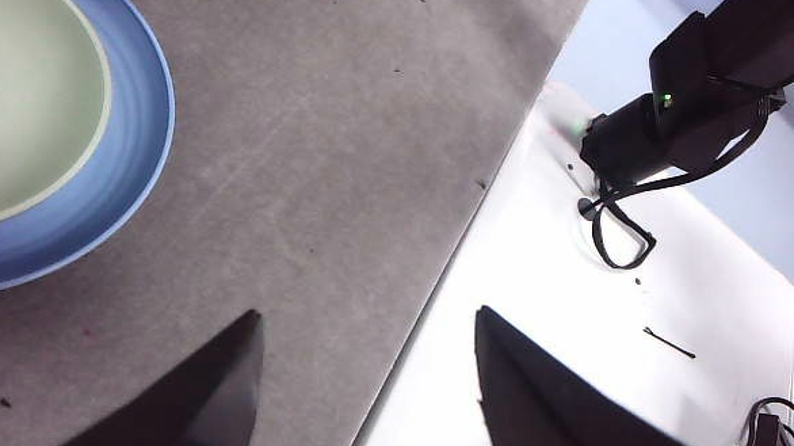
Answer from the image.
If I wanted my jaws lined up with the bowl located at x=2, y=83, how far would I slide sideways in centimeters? 19.5cm left
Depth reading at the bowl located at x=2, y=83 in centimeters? About 32.5cm
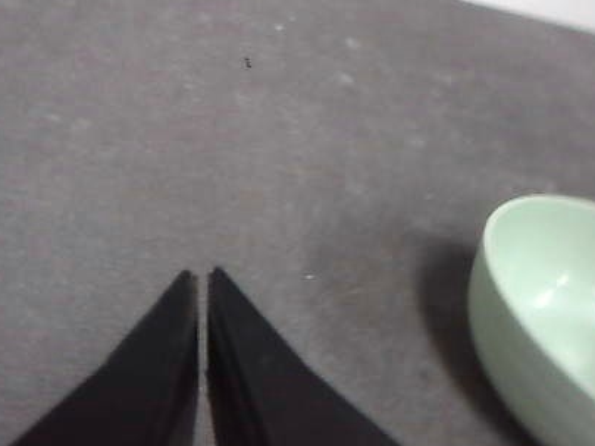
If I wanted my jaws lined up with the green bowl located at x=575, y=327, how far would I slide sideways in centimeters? 17.0cm right
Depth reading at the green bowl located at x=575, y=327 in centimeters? About 30.8cm
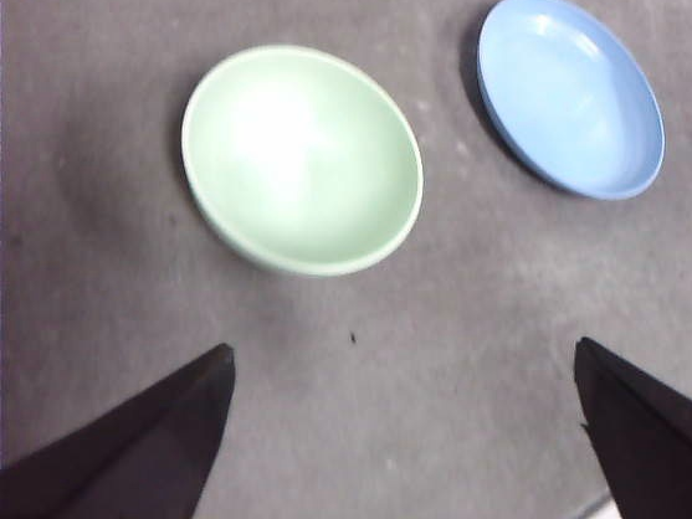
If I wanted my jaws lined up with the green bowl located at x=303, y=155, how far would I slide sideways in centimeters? 6.7cm left
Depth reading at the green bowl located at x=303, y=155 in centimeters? About 36.3cm
